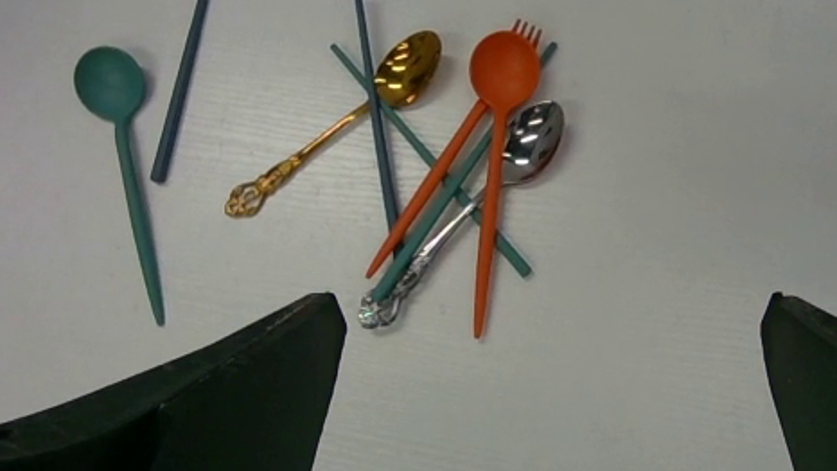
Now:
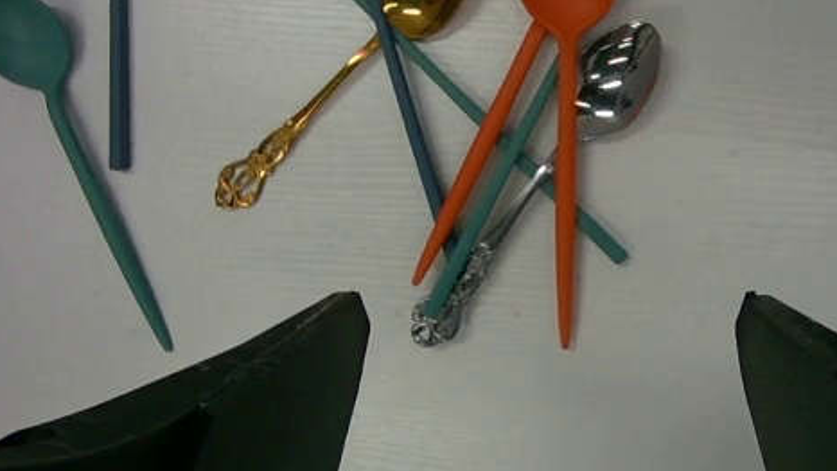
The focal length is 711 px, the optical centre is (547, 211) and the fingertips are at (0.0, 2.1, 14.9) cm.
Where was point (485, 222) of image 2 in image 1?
[426, 236]
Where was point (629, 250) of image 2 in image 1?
[533, 267]
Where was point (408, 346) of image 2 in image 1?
[355, 327]
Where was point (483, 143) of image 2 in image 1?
[432, 180]
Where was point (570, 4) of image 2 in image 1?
[504, 86]
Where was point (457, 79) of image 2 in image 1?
[420, 137]
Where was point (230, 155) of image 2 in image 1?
[243, 178]
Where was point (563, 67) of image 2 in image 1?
[495, 130]
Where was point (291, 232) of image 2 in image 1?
[279, 237]
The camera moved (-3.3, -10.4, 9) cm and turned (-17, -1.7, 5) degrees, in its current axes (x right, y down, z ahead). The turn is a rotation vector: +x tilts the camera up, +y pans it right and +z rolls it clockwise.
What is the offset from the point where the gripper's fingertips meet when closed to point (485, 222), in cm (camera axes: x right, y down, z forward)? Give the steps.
Same point in image 1: (426, 236)
Lens distortion: small
Corrected for the turn = (426, 236) rotated by (17, 1.7, -5) degrees = (437, 31)
Shift in y = 31 - 222 = -191 px
Pixels from centre = 31 - 211 = -180 px
Depth = (focal length * move down - pixels from centre * move ahead) / shift = (711 * (-10.4) - (-180) * 9) / (-191) = (-7394.4 - (-1620)) / (-191) = -5774.4 / (-191) = 30.2 cm
Right of the camera = (x - centre x) * depth / focal length = (485 - 547) * 30.2 / 711 = -2.6 cm
Down from the camera = (y - centre y) * depth / focal length = (222 - 211) * 30.2 / 711 = 0.5 cm
Offset = (right, down, depth) - fingertips = (-2.6, 0.5, 30.2) - (0.0, 2.1, 14.9) = (-2.6, -1.6, 15.3) cm
Would closing now pinch that exact spot? no
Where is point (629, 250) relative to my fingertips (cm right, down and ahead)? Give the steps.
Same point in image 1: (533, 267)
Lens distortion: small
Corrected for the turn = (533, 267) rotated by (17, 1.7, -5) degrees = (550, 54)
Shift in y = 54 - 250 = -196 px
Pixels from centre = 54 - 211 = -157 px
Depth = (focal length * move down - pixels from centre * move ahead) / shift = (711 * (-10.4) - (-157) * 9) / (-196) = (-7394.4 - (-1413)) / (-196) = -5981.4 / (-196) = 30.5 cm
Right of the camera = (x - centre x) * depth / focal length = (629 - 547) * 30.5 / 711 = 3.5 cm
Down from the camera = (y - centre y) * depth / focal length = (250 - 211) * 30.5 / 711 = 1.7 cm
Offset = (right, down, depth) - fingertips = (3.5, 1.7, 30.5) - (0.0, 2.1, 14.9) = (3.5, -0.4, 15.6) cm
Would closing now pinch that exact spot? no
